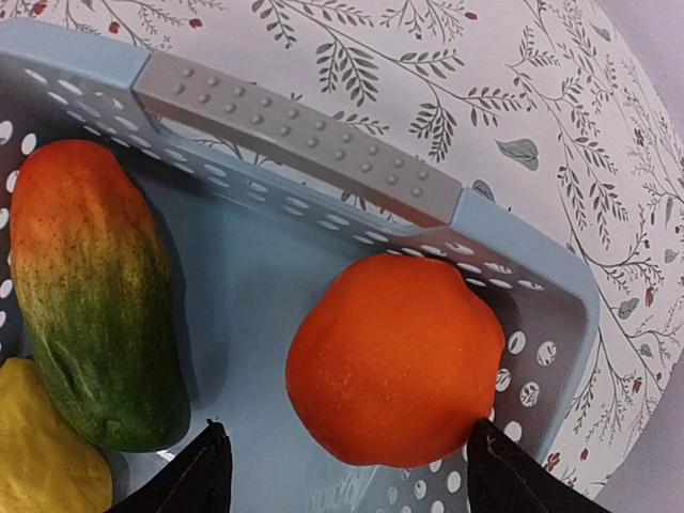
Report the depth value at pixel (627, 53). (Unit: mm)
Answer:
216 mm
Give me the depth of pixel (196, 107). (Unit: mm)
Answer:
68 mm
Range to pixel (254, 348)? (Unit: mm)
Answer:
150 mm
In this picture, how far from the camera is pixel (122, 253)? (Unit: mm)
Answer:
101 mm
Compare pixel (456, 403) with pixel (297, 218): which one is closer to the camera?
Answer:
pixel (456, 403)
